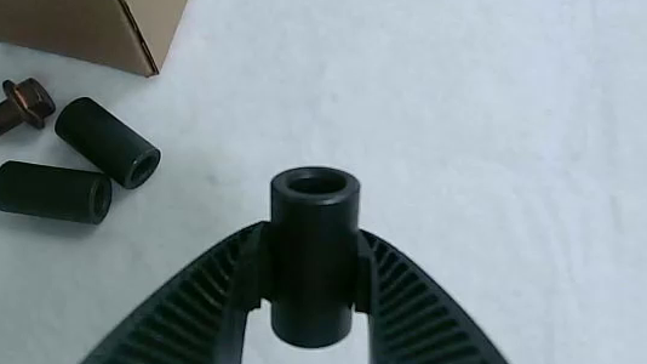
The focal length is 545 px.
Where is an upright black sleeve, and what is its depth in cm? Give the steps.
Position in the image: (314, 237)
Endpoints: (318, 166), (318, 347)
Apparent size = 347 - 166 = 181 px
True size ~ 4.3 cm
Distance from the camera = focal length * true size / apparent size = 545 * 4.3 / 181 = 12.9 cm
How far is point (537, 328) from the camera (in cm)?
19.2
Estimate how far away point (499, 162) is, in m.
0.213
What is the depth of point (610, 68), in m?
0.227
